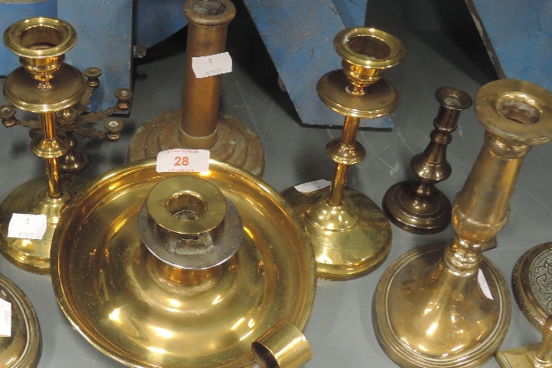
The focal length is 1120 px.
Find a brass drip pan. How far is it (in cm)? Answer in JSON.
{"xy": [191, 293], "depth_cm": 76.3}
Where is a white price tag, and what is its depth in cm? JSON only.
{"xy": [183, 160], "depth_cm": 79.9}
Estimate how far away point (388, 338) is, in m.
0.758
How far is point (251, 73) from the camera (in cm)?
98.1
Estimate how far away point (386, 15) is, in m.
1.027
